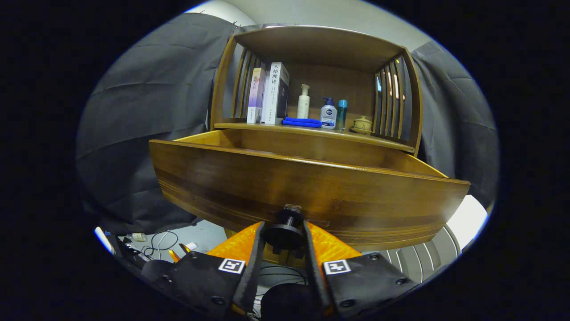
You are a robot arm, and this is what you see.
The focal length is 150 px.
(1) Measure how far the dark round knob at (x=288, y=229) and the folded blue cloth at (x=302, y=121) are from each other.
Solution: 428mm
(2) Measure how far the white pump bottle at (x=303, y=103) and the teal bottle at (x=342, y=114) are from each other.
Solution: 152mm
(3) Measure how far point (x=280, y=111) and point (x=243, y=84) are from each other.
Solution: 180mm
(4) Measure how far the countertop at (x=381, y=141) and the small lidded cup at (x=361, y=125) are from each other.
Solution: 241mm
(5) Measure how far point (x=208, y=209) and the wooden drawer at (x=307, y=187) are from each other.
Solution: 153mm
